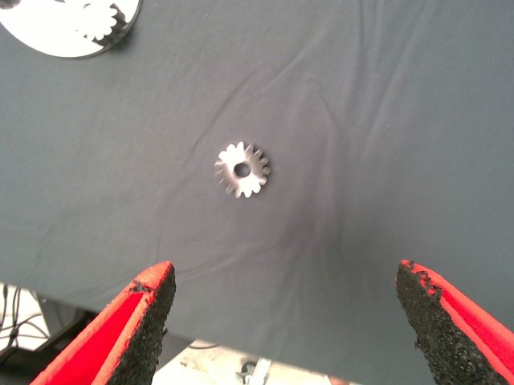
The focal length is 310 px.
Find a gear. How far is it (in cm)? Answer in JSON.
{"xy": [243, 170], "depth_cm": 29.7}
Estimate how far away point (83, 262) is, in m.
0.329
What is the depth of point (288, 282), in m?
0.343
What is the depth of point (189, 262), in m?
0.334
